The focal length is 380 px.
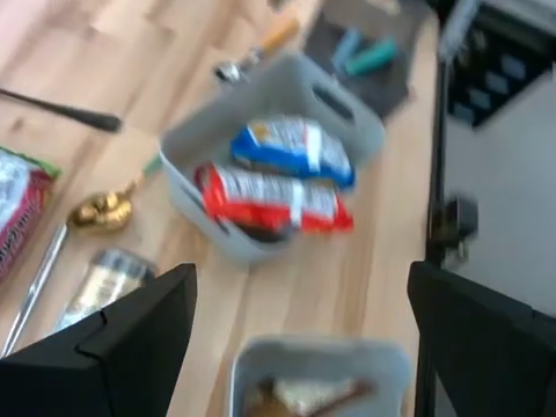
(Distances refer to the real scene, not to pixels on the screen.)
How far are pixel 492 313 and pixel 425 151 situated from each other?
0.457 metres

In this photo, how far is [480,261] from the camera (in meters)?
1.509

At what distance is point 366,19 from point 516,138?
170.8 cm

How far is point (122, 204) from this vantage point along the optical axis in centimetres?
33.8

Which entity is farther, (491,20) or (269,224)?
(491,20)

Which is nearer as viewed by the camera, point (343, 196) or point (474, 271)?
point (343, 196)

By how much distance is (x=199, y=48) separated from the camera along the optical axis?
46.3 centimetres

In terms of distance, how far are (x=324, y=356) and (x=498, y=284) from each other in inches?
56.86

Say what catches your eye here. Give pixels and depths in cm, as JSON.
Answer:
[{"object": "gold spoon", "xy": [100, 211], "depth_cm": 31.8}, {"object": "blue packet", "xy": [294, 147], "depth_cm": 31.1}, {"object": "red packet", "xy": [272, 199], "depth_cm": 27.7}]

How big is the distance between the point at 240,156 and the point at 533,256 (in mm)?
1714

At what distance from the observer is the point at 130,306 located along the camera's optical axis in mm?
76

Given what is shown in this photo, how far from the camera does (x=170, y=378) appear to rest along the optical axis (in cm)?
8.6

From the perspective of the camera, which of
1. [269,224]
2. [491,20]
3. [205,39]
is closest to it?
[269,224]

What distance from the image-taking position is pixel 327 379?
0.334 metres

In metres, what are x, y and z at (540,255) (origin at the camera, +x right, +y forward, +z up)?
(1.117, 1.607, -0.200)

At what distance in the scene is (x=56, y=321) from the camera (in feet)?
0.973

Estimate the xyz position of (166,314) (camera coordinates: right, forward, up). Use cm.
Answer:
(-2.5, 8.2, -2.4)

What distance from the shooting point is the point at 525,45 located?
25.55 inches
